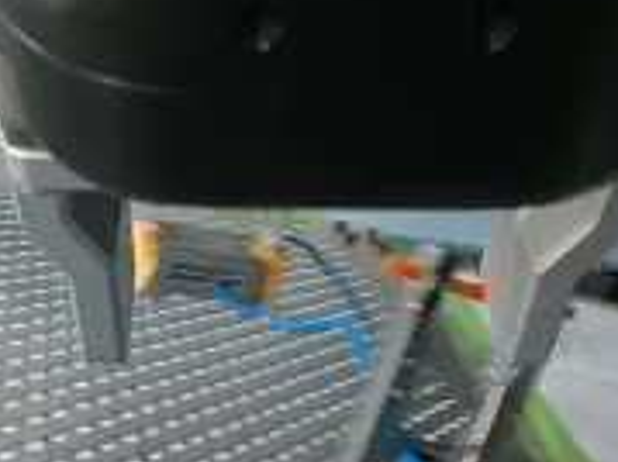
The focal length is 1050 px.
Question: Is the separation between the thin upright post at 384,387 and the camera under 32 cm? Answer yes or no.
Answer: Yes.

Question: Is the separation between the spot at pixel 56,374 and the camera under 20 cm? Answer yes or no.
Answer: No.

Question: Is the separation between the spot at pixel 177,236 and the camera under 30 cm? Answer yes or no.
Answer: No.

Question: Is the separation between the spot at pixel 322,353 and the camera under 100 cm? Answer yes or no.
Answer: Yes.

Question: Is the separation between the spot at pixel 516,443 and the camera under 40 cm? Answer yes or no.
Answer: No.

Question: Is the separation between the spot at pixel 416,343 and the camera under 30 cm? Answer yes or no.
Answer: Yes.

